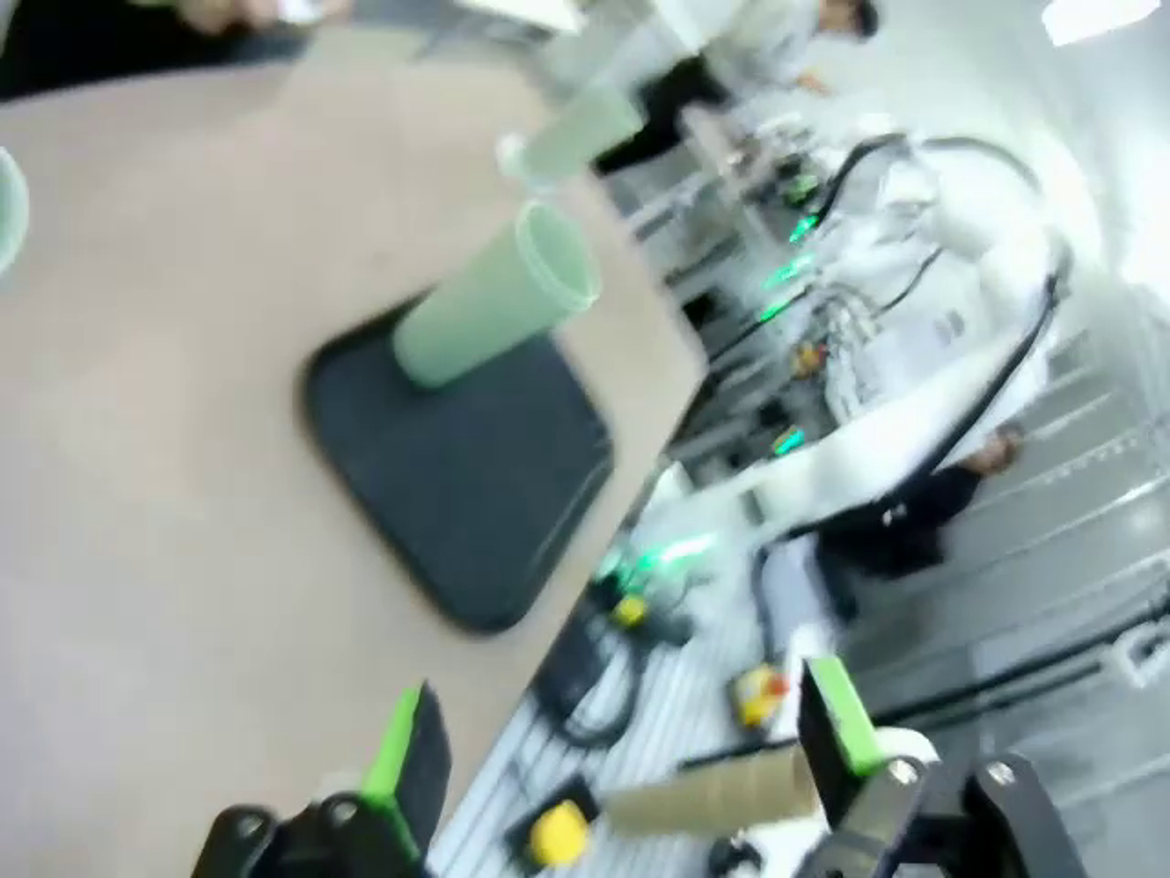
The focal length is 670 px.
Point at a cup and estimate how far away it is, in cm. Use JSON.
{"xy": [534, 275], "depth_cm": 44.2}
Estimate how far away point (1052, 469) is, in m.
3.711
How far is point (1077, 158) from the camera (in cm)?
296.2
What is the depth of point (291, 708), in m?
0.352
